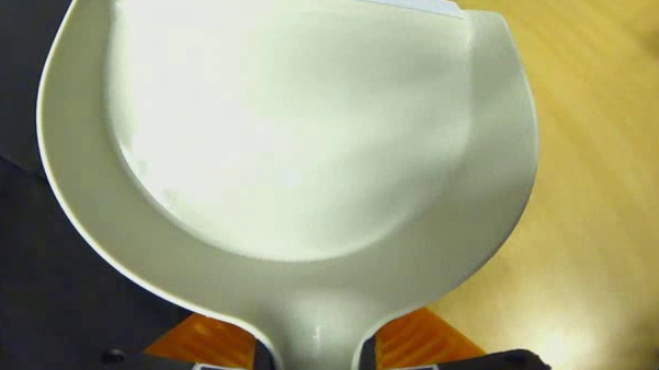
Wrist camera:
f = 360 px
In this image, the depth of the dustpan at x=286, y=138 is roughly 13 centimeters.
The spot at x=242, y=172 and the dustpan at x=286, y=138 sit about 2 centimeters from each other.
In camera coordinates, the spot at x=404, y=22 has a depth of 13 centimeters.
